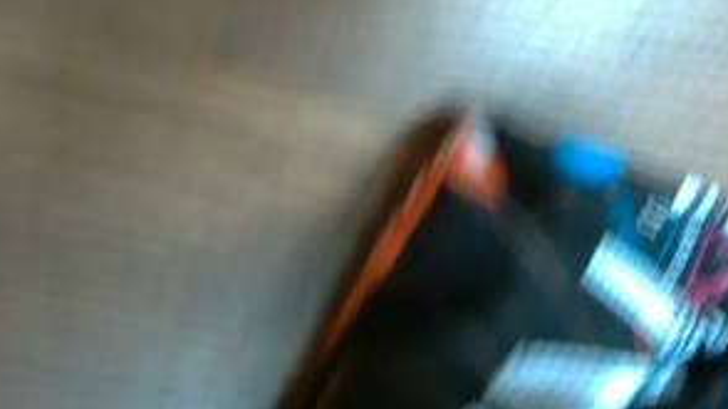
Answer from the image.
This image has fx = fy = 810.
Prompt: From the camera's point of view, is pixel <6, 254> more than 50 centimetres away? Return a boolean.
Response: False

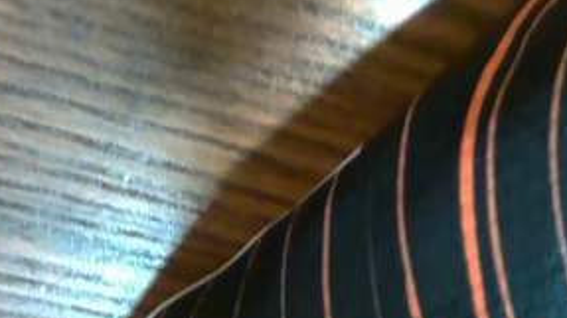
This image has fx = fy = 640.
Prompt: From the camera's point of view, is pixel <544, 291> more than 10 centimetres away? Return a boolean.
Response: False

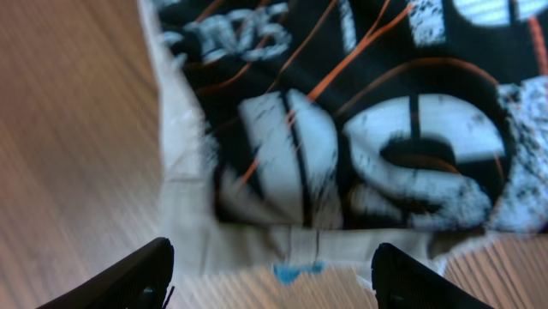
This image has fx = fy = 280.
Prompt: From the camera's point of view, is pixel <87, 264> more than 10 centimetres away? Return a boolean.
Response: True

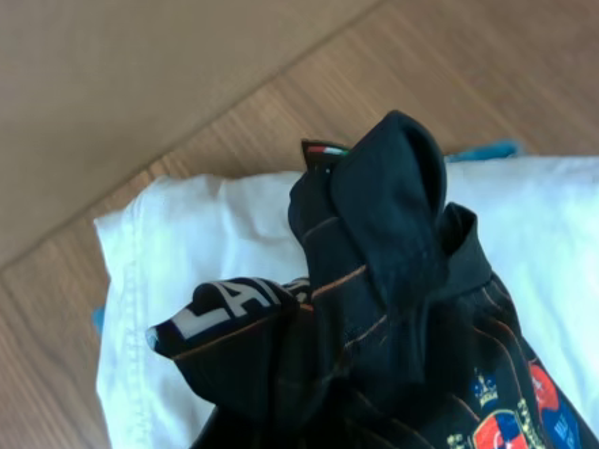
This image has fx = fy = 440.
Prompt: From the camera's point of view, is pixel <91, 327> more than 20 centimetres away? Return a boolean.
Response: True

